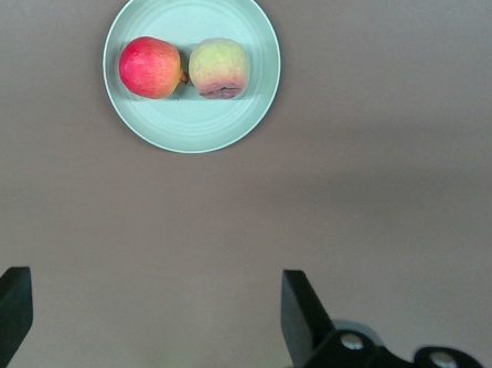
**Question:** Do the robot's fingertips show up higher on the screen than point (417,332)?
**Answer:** Yep

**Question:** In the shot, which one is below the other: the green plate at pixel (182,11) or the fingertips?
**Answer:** The fingertips

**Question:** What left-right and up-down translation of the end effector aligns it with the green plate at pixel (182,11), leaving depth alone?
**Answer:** 0.2 inches right, 6.3 inches up

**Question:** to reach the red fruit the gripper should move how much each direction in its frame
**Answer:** 1.2 inches left, 3.3 inches up, 13.5 inches forward

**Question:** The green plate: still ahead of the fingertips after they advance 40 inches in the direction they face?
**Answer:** Nope

